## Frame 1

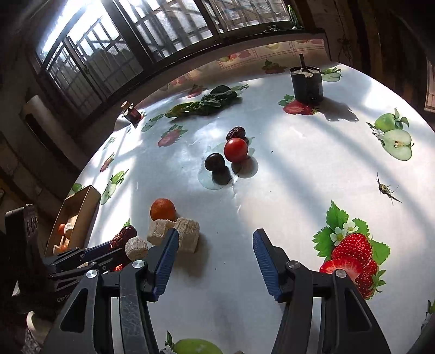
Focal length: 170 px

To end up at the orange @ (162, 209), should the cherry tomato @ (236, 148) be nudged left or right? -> left
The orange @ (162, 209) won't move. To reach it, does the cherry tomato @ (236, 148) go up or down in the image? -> down
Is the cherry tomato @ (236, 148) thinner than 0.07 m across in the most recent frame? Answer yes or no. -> Yes.
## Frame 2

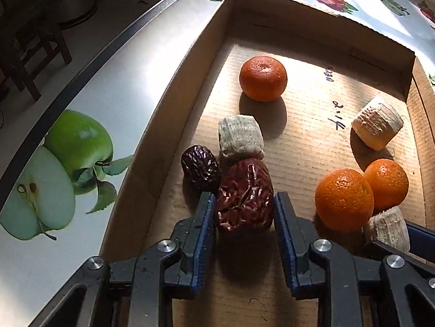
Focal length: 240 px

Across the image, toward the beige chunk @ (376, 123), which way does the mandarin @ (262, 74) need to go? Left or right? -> right
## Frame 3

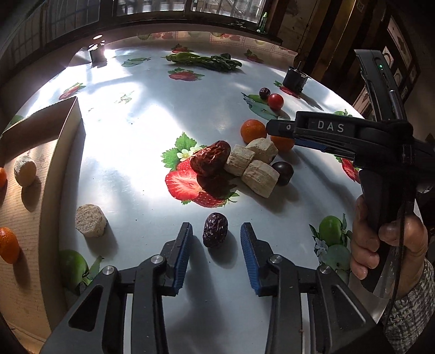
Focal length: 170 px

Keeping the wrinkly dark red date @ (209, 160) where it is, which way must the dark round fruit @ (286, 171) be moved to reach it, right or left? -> left
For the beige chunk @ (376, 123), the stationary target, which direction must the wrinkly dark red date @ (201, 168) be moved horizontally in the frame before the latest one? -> right
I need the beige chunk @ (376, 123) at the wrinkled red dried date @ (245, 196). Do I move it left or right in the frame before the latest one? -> left
